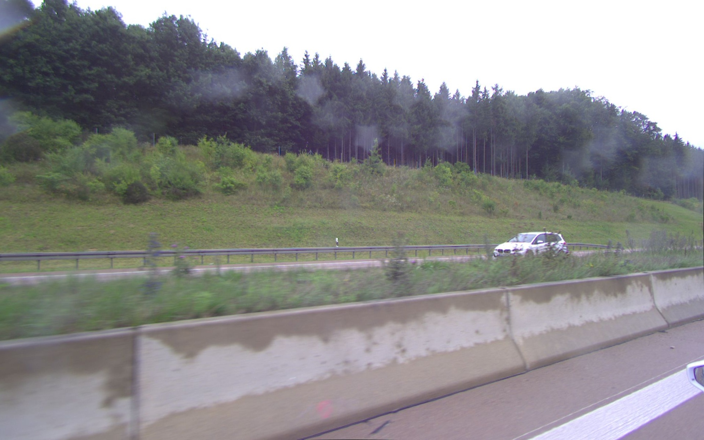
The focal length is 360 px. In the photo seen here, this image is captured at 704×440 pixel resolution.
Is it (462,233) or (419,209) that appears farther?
(419,209)

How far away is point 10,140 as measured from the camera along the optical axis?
27.7 meters

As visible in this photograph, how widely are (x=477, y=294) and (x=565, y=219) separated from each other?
5921 cm

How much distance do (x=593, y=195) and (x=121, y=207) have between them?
87.3m

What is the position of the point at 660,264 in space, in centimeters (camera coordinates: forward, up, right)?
(638, -71, 541)

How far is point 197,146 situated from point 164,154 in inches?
457

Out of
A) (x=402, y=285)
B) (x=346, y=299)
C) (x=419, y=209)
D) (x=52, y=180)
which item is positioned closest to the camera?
(x=346, y=299)

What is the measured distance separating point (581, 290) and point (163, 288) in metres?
4.95

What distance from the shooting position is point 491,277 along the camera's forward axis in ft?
14.0

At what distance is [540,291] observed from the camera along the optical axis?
4.38 meters

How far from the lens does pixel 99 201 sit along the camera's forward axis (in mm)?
25670

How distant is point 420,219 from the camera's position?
127 feet

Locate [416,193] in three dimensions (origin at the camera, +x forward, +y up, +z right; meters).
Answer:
(45.88, 3.55, 7.89)

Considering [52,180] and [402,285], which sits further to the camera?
[52,180]

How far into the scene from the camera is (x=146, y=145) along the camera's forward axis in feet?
120

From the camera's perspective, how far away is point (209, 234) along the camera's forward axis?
2520cm

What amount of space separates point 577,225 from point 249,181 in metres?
46.8

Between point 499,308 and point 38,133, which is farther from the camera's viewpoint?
point 38,133

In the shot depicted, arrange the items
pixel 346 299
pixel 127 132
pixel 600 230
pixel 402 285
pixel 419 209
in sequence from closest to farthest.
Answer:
1. pixel 346 299
2. pixel 402 285
3. pixel 127 132
4. pixel 419 209
5. pixel 600 230

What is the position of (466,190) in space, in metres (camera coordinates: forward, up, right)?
(51.15, 4.31, 15.82)

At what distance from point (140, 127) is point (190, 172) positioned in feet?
48.2

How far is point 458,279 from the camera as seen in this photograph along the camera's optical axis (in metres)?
3.96

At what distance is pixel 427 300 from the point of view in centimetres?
346
